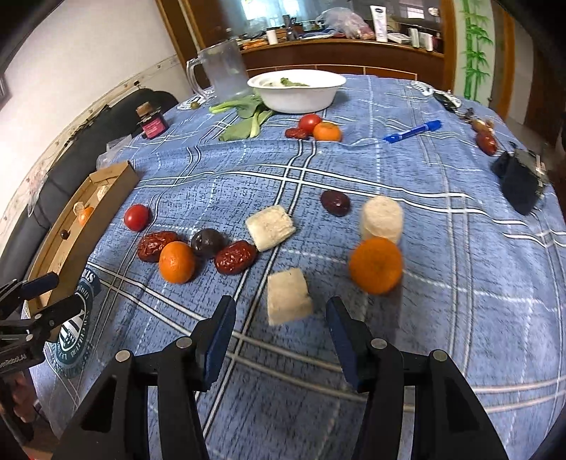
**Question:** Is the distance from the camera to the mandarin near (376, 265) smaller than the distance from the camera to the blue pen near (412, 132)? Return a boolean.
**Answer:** true

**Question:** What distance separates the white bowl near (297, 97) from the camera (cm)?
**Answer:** 24.7 centimetres

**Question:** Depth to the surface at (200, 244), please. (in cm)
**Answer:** 15.8 centimetres

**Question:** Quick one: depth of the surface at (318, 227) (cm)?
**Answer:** 16.9 centimetres

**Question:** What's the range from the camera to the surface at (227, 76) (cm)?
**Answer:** 31.8 centimetres

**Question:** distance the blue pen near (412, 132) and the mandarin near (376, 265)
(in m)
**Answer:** 0.221 metres

